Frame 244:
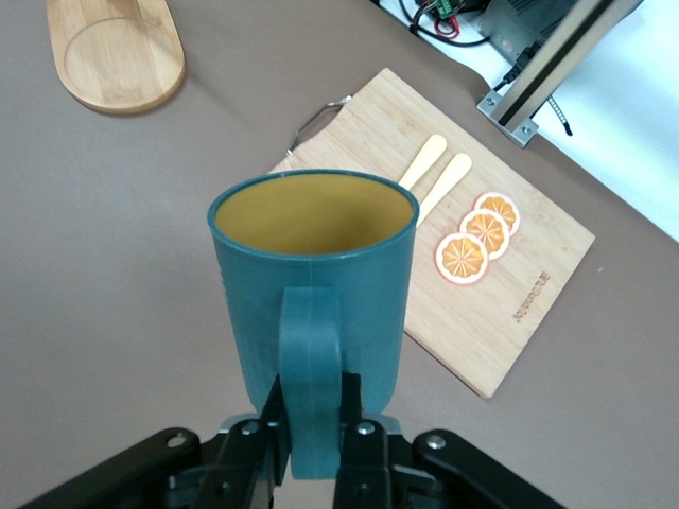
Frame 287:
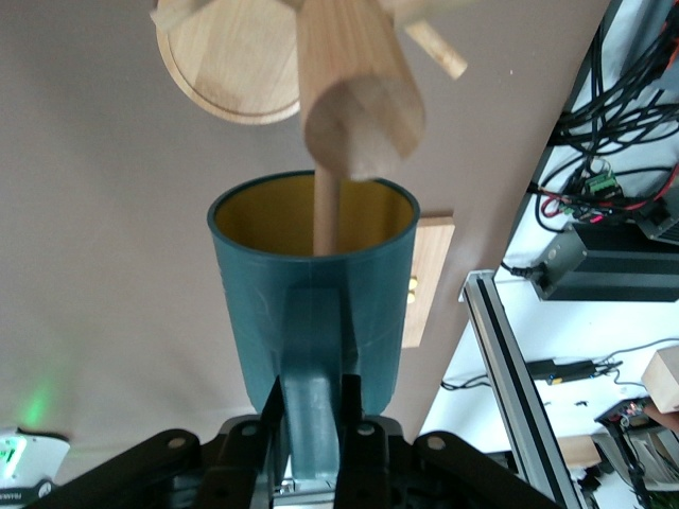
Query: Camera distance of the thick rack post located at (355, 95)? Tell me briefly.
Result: 8 centimetres from the camera.
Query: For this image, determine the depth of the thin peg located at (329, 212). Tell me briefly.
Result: Its depth is about 16 centimetres.
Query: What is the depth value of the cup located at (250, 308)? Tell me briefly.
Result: About 15 centimetres.
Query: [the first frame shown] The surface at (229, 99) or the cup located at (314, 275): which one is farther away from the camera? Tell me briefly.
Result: the surface at (229, 99)
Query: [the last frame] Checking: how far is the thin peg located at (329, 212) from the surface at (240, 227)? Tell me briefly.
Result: Looks like 4 centimetres.
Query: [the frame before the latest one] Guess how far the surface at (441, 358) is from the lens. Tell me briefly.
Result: That's 42 centimetres.
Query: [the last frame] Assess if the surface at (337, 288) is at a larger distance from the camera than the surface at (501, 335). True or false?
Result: false
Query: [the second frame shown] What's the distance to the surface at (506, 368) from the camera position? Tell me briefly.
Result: I'd estimate 53 centimetres.
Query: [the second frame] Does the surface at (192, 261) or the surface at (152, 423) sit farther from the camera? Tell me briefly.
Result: The surface at (152, 423) sits farther back.
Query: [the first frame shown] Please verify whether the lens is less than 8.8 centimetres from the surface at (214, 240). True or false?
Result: false
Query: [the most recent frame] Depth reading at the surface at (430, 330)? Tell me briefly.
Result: The surface at (430, 330) sits about 76 centimetres away.
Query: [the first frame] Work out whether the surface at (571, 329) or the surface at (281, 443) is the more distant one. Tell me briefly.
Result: The surface at (571, 329), I'd say.
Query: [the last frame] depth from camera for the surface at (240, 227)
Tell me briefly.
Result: 18 centimetres from the camera.
